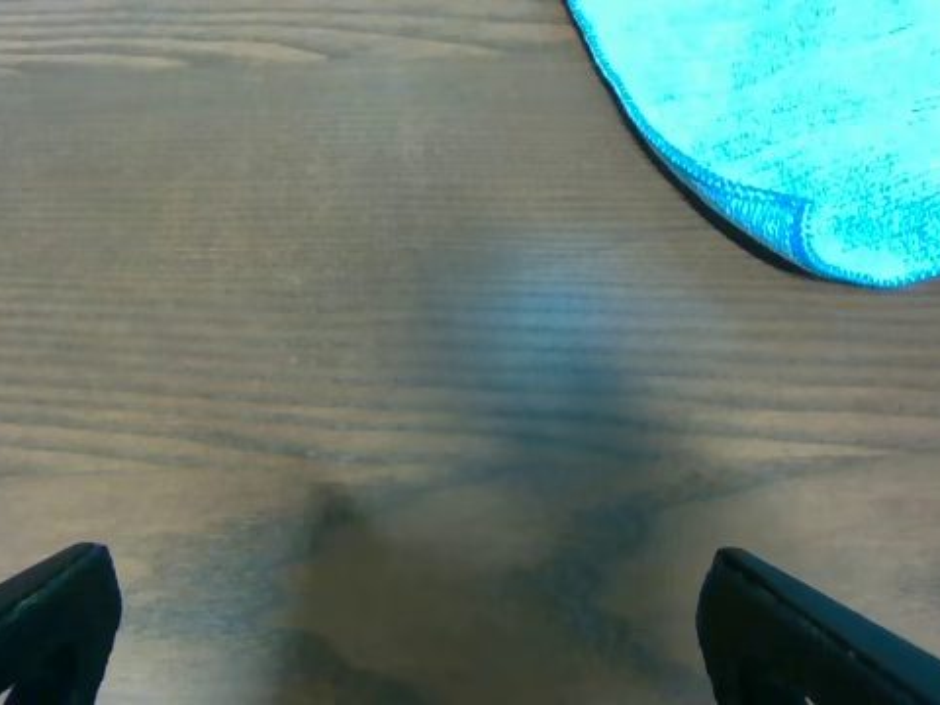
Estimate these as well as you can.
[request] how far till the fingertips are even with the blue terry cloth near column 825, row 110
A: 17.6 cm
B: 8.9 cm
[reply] A
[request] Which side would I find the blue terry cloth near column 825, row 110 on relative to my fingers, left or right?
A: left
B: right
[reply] B
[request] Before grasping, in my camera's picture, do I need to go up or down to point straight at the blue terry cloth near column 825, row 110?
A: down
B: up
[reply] B
